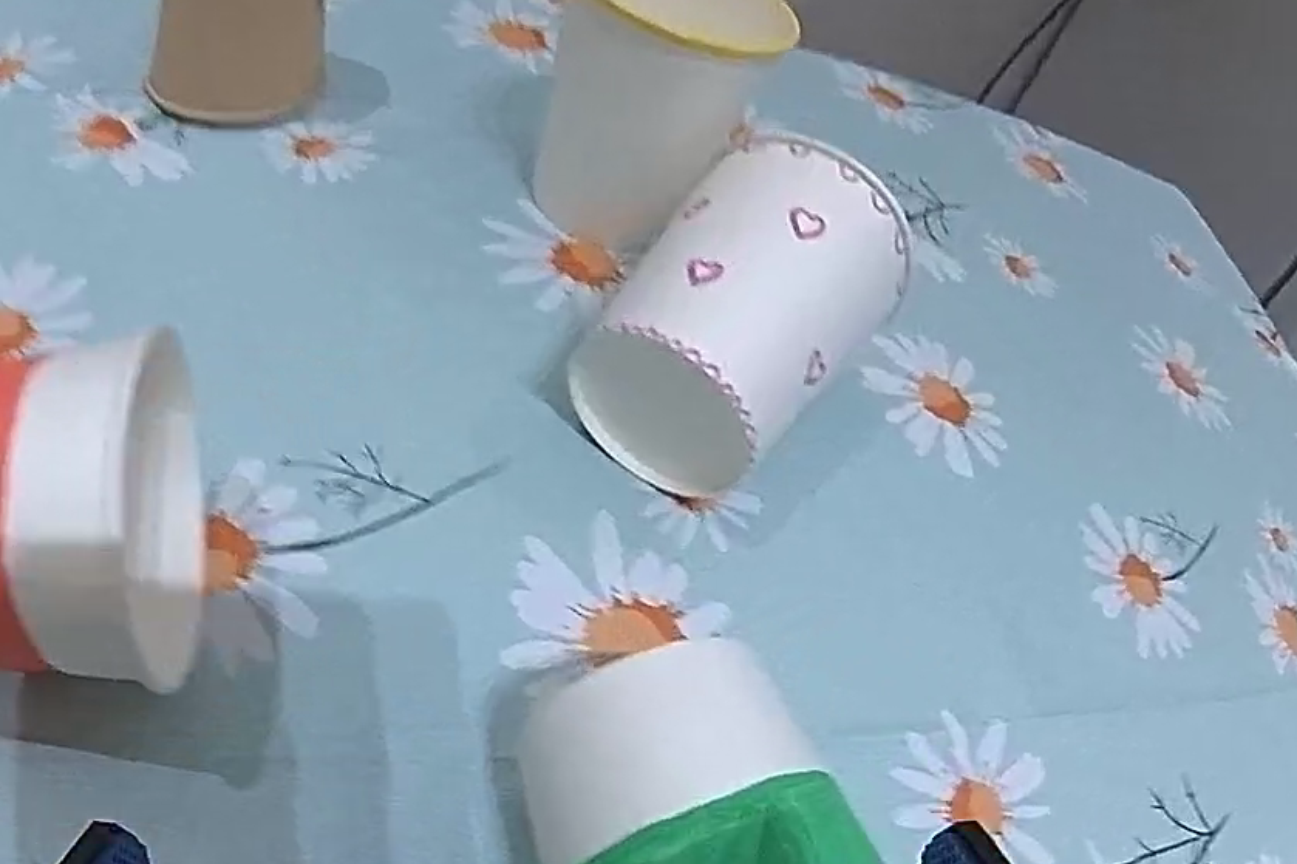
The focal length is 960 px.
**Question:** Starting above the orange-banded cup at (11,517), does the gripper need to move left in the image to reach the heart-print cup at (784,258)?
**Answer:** No

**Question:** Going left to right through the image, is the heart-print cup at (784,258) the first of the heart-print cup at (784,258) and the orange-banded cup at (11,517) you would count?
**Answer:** No

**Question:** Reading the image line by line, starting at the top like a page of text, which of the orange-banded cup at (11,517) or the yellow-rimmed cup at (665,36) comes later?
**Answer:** The orange-banded cup

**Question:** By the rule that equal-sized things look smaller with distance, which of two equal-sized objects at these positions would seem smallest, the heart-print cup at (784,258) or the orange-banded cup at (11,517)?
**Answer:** The heart-print cup

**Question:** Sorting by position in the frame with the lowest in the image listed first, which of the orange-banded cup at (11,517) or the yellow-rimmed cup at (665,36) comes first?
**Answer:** The orange-banded cup

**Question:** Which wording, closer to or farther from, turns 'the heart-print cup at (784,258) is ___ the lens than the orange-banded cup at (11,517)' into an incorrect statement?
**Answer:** Closer to

